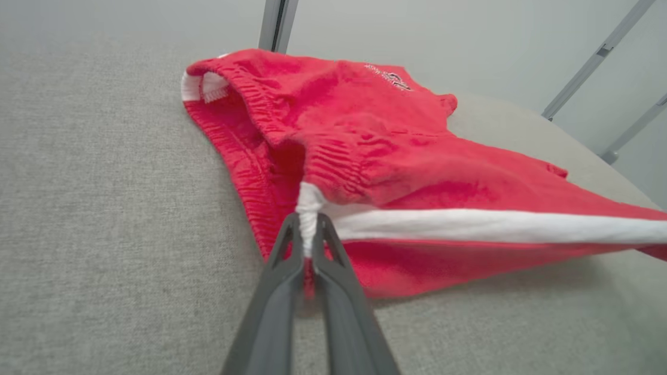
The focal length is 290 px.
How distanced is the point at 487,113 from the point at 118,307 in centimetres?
49.0

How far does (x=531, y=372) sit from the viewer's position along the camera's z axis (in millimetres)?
162

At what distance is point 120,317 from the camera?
0.109 m

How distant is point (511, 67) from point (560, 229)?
3.172ft

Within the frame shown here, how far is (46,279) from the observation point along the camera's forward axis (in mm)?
108

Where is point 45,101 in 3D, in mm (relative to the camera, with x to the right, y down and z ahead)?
(-188, -57, 176)

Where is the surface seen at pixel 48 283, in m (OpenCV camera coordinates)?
(-0.116, 0.039, 0.107)

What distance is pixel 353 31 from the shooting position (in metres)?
0.692

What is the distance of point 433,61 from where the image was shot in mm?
820

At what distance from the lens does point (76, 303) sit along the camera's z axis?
0.350ft

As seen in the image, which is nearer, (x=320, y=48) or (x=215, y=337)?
(x=215, y=337)

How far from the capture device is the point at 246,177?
167 millimetres

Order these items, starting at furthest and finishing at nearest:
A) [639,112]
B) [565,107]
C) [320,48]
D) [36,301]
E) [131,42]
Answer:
[639,112]
[565,107]
[320,48]
[131,42]
[36,301]

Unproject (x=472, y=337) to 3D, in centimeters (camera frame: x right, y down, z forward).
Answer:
(7.8, 8.3, 16.3)

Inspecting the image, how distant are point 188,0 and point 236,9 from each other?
91 millimetres

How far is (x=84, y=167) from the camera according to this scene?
149 mm

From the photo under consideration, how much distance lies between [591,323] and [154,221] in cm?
28.9

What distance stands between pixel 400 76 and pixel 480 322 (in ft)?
0.925

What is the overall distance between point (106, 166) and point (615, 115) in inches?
63.38

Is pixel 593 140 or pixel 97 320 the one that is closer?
pixel 97 320

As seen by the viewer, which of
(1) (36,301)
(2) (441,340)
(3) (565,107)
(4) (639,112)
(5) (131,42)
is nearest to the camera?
(1) (36,301)

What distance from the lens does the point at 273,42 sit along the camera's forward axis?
669 mm

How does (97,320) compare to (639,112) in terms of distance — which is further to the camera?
(639,112)
